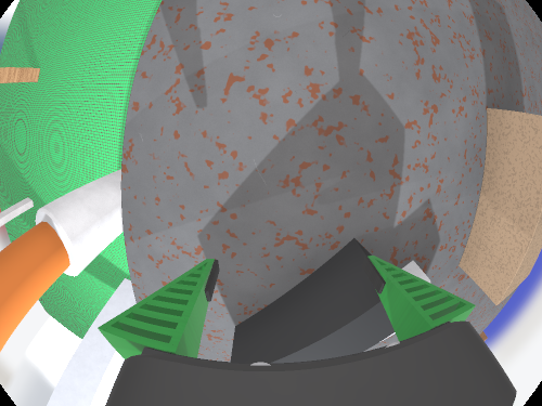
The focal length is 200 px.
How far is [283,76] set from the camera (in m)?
0.104

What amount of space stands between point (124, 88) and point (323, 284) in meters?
1.376

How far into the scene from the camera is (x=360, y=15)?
8.5 centimetres

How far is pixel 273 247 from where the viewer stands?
0.147 metres

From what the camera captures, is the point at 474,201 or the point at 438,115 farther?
the point at 474,201

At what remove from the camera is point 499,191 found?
4.13 inches

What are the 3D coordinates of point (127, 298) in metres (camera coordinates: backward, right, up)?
(-1.219, -1.153, -0.771)

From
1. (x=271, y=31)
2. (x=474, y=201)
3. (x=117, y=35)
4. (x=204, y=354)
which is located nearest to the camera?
(x=271, y=31)

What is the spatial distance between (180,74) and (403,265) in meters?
0.240

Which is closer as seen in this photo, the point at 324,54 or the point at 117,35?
the point at 324,54

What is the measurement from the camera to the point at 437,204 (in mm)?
136

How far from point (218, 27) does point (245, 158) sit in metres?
0.090

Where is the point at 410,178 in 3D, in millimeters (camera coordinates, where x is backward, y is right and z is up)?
(-128, 106, 19)

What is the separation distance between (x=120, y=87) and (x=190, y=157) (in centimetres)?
130.0

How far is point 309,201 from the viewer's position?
0.134 m

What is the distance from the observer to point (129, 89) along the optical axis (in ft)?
2.804

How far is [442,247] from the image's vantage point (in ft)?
0.508
